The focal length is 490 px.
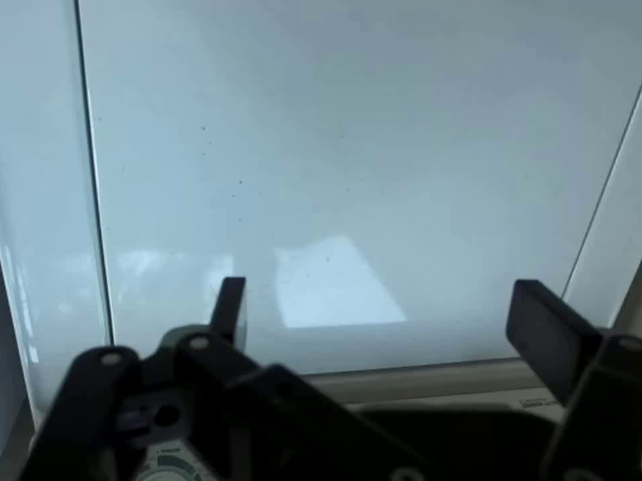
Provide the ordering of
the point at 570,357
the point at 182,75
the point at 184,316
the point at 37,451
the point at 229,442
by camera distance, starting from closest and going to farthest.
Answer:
1. the point at 37,451
2. the point at 229,442
3. the point at 570,357
4. the point at 182,75
5. the point at 184,316

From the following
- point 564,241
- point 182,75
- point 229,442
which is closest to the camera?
point 229,442

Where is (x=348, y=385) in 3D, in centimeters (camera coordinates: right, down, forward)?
(3.1, 17.0, 57.6)

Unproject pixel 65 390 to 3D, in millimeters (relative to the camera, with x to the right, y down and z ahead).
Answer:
(-51, 30, 94)

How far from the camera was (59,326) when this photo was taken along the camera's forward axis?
18.31 inches

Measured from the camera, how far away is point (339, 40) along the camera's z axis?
0.41m

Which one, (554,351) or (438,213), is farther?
(438,213)

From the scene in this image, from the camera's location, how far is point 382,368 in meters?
0.59

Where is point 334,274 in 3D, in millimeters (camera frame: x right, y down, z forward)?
(14, 36, 511)

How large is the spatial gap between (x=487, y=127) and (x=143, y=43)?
31.7cm

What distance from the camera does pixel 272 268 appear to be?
0.49 metres

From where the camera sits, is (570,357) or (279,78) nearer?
(570,357)

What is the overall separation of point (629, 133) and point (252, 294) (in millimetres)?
420

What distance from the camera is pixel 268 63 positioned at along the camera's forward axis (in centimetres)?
40.1

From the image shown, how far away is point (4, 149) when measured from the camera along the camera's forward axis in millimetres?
382

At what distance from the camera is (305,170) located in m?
0.45

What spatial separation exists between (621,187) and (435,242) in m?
0.22

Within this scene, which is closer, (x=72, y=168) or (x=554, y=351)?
(x=554, y=351)

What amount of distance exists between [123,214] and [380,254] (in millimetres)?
256

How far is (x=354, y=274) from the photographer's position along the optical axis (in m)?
0.52

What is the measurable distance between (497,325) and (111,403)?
1.850 feet

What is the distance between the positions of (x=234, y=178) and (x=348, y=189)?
0.357 feet

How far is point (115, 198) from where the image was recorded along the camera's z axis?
0.42m
